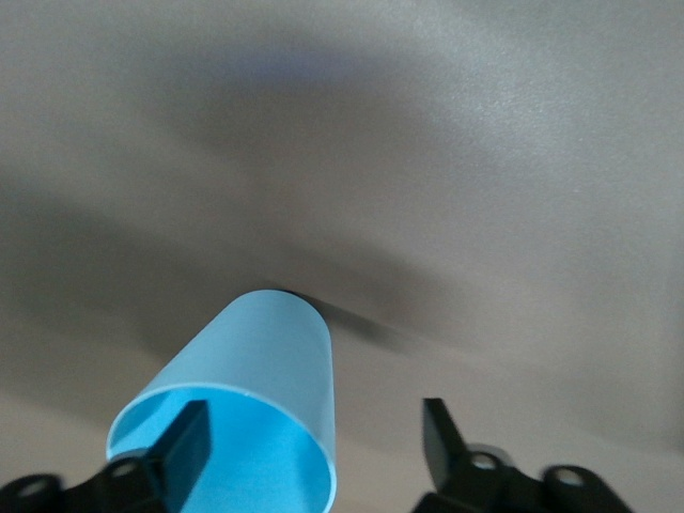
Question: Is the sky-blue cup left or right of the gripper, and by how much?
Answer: 0.017 m left

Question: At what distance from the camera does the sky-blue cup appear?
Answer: 0.133 m

